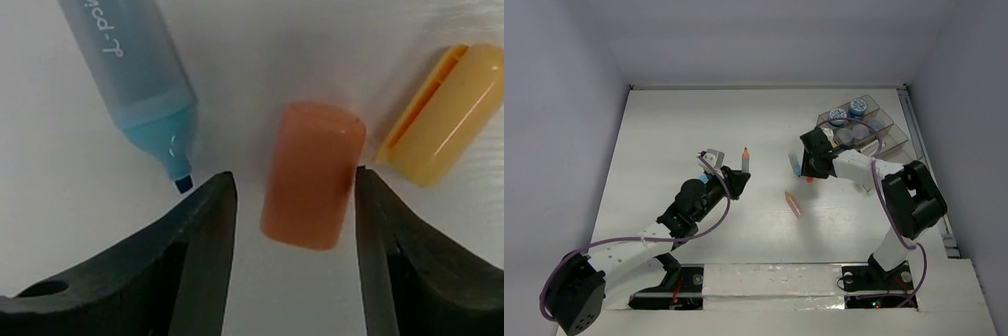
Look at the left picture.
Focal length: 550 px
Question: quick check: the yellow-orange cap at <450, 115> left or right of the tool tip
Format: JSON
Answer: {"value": "right"}

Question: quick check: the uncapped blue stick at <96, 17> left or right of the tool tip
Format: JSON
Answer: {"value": "left"}

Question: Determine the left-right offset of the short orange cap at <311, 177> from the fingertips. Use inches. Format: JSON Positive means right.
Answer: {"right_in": 0.2}

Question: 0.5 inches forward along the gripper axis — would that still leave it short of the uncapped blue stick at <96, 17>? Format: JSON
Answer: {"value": true}

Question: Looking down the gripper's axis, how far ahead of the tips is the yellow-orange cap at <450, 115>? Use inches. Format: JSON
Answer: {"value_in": 0.3}

